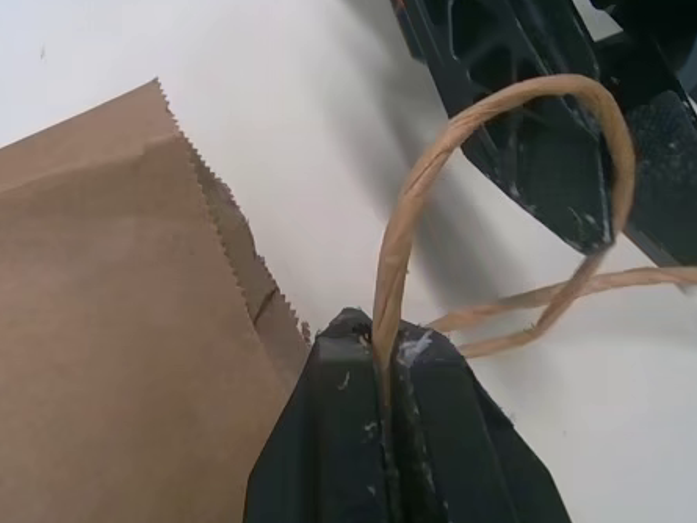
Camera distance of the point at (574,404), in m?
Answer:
roughly 0.162 m
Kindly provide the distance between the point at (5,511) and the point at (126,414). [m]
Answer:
roughly 0.025 m
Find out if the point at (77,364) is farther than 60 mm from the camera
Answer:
yep
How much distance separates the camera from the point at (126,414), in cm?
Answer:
roughly 10.2 cm
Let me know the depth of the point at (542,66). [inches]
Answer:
roughly 4.5 in
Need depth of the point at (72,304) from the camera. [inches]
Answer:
roughly 4.2 in
